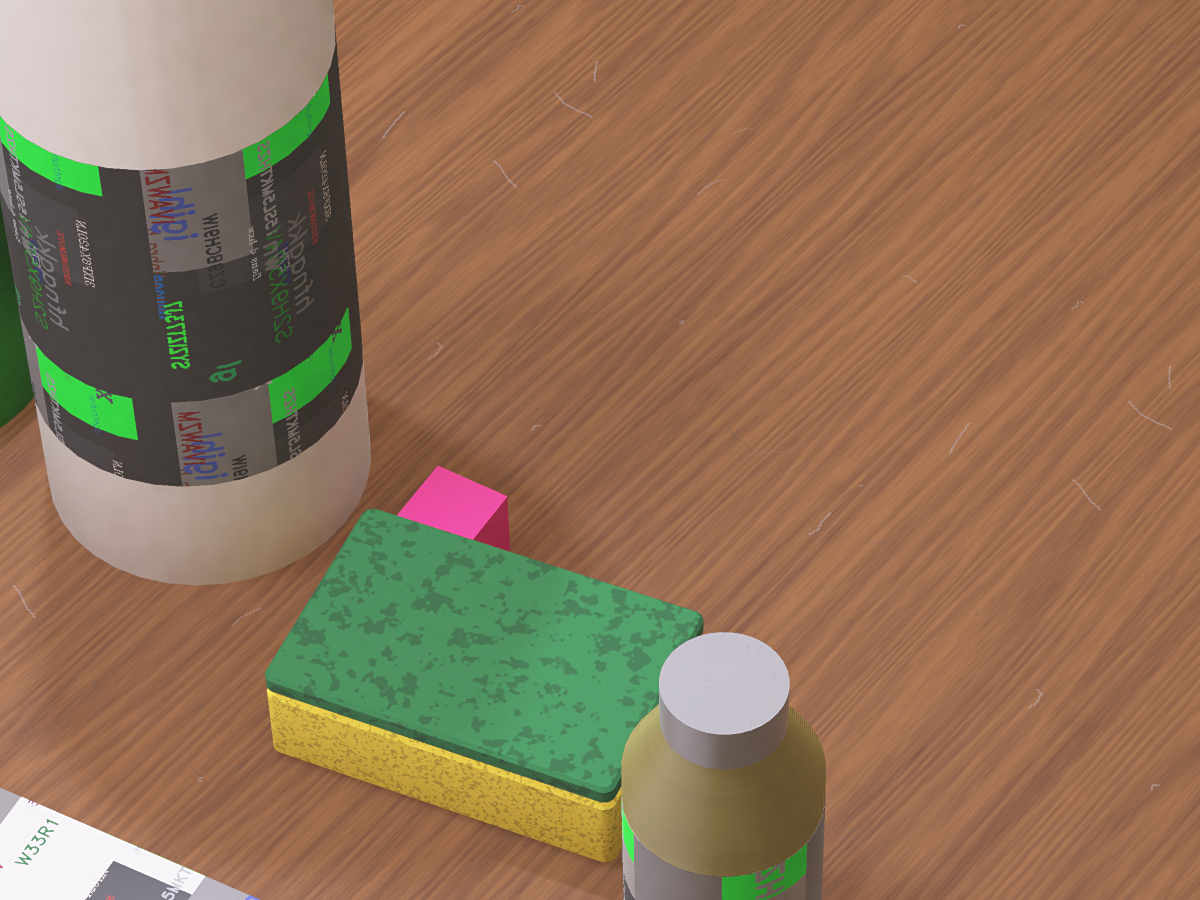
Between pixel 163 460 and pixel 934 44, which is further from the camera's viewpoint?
pixel 934 44

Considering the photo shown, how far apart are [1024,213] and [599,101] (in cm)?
13.1

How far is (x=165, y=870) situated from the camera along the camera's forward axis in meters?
1.082

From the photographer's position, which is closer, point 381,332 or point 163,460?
point 163,460

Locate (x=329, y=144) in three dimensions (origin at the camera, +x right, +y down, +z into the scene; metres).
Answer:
(-0.067, -0.076, 1.063)

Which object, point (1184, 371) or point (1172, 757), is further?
point (1184, 371)

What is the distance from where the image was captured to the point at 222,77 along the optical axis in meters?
1.012

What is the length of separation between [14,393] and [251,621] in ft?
0.334

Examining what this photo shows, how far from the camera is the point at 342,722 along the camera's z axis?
1.082m

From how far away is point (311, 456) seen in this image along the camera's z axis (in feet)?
3.692

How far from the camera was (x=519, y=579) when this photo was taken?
3.615 feet

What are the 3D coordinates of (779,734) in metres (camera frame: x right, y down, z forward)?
(0.041, 0.065, 0.988)

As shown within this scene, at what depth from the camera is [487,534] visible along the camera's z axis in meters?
1.132

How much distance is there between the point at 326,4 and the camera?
3.404 ft

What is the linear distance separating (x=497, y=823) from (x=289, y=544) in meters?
0.106

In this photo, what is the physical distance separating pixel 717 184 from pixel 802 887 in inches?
11.24

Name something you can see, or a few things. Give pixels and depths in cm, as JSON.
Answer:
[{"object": "sponge", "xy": [474, 680], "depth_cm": 108.0}]

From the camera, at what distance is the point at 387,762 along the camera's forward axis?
3.565 feet
